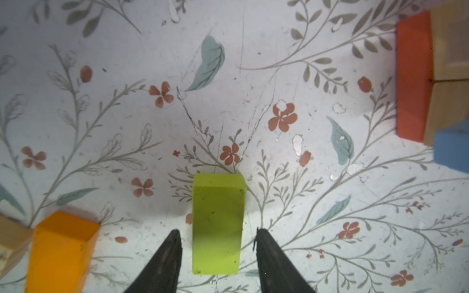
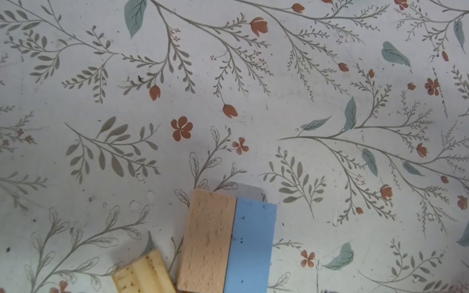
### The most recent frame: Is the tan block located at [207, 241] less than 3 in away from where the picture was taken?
no

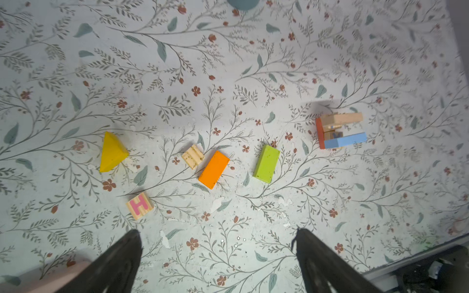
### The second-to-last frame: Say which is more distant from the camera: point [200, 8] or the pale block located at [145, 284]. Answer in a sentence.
Comparing the pale block located at [145, 284] and point [200, 8], the more distant object is point [200, 8].

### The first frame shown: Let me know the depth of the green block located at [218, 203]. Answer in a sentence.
The depth of the green block located at [218, 203] is 3.5 in.

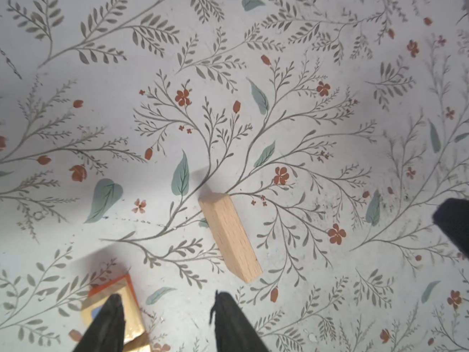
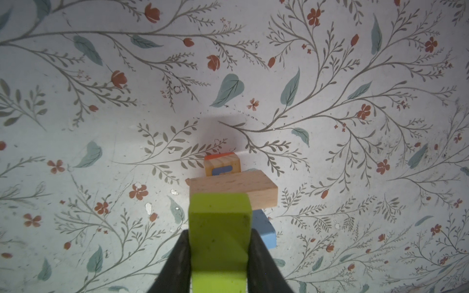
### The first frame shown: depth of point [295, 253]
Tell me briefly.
Point [295, 253] is at a depth of 4.8 in.

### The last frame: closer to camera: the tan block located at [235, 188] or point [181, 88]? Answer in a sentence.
In the comparison between the tan block located at [235, 188] and point [181, 88], the closer to the camera is the tan block located at [235, 188].

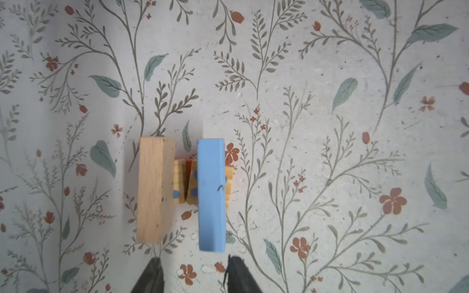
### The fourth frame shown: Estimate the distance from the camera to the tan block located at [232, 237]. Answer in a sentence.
The z-distance from the camera to the tan block located at [232, 237] is 7.0 in.

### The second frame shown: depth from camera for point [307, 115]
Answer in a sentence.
From where the picture was taken, point [307, 115] is about 8.2 in away.

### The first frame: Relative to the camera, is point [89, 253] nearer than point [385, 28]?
no

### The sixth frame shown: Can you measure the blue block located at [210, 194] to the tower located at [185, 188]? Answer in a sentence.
The direct distance between the blue block located at [210, 194] and the tower located at [185, 188] works out to 1.5 in.

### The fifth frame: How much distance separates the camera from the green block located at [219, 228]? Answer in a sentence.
The distance from the camera to the green block located at [219, 228] comes out to 3.0 in.

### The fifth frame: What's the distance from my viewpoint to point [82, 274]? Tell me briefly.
The camera sees point [82, 274] at a depth of 6.6 in.

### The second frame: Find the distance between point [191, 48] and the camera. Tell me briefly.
The scene depth at point [191, 48] is 7.6 in.

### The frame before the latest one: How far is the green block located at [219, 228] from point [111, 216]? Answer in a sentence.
A string stretched from the green block located at [219, 228] to point [111, 216] would measure 5.3 in.

